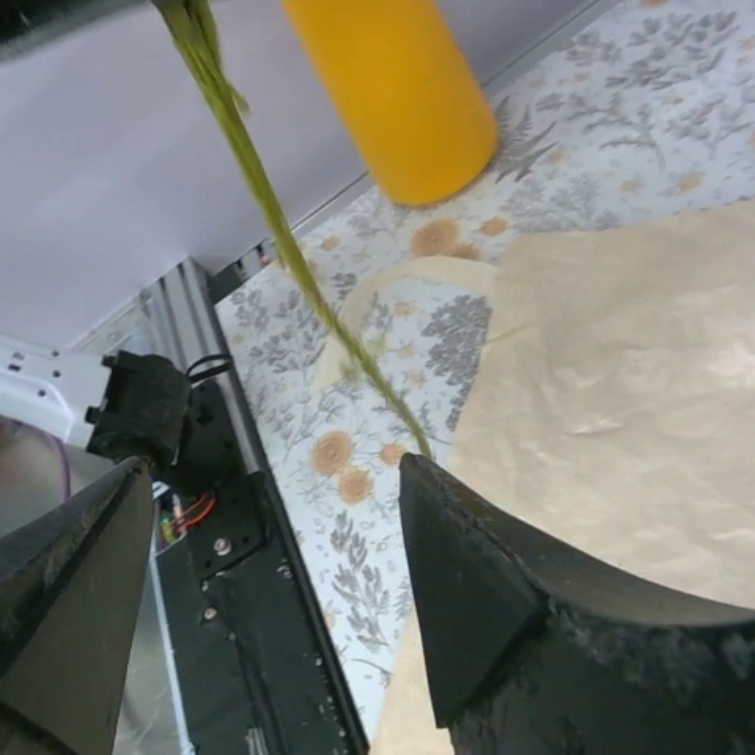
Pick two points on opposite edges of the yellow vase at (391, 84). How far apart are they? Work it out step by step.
True size ≈ 11.0 cm
Edges: (338, 112), (460, 50)
Size in pixels = √((460 - 338)² + (112 - 50)²) = 137 px
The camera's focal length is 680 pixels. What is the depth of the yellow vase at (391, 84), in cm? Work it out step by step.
Depth = focal length · true size / size in pixels = 680 · 11.0 / 137 = 54.6 cm
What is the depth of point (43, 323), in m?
0.845
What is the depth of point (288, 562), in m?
0.533
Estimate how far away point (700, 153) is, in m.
0.510
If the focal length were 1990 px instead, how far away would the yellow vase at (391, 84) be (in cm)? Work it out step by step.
Depth = focal length · true size / size in pixels = 1990 · 11.0 / 137 = 159.8 cm
